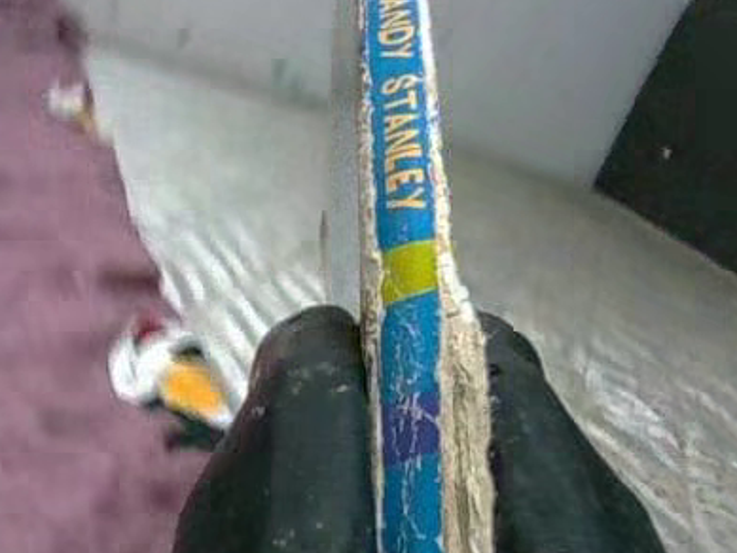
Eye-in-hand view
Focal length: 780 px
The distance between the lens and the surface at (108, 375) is 395 millimeters.
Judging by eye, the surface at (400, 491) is 63 millimeters from the camera.
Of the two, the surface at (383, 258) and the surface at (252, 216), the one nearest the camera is the surface at (383, 258).
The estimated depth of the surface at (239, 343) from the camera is 529 millimeters.
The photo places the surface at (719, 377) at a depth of 878 millimeters.
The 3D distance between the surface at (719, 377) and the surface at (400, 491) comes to 909 millimeters.
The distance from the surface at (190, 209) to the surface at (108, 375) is 349 millimeters.
